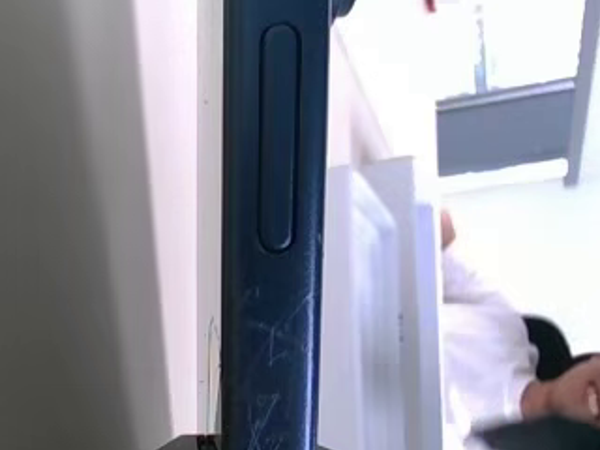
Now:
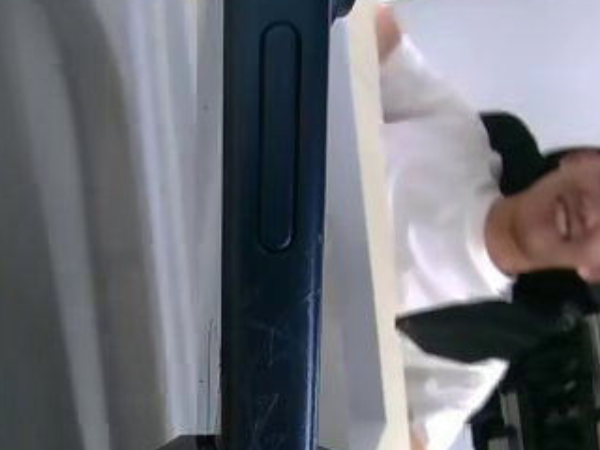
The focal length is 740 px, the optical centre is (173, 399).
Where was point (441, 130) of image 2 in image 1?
[486, 316]
